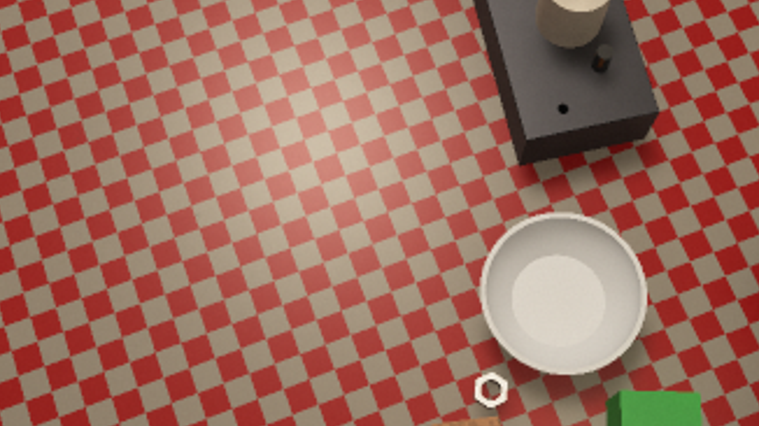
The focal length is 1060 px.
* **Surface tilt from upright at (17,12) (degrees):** 90°
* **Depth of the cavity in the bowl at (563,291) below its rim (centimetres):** 2 centimetres
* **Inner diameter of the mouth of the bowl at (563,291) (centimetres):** 8 centimetres
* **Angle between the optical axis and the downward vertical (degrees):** 18°
